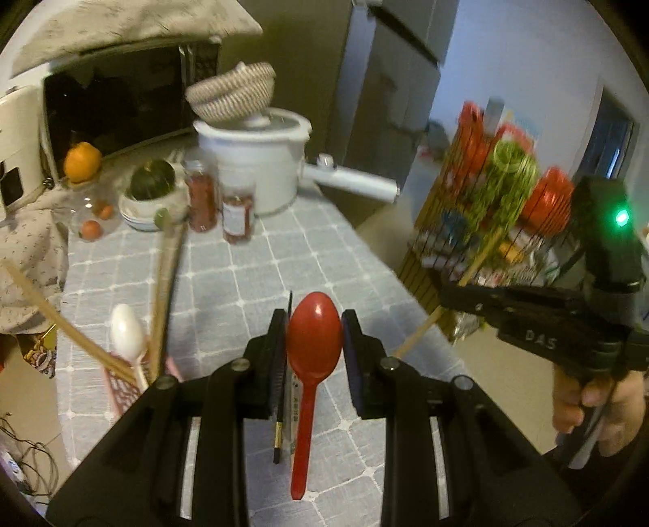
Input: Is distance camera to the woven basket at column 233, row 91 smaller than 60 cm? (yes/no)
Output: yes
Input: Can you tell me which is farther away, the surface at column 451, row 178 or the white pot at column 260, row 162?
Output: the surface at column 451, row 178
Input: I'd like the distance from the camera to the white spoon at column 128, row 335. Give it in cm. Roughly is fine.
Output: 16 cm
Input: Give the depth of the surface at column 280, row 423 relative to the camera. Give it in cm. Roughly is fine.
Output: 23 cm
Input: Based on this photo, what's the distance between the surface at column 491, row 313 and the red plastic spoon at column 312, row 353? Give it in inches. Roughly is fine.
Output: 4 in
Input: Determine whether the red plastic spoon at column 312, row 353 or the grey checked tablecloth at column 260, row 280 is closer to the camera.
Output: the red plastic spoon
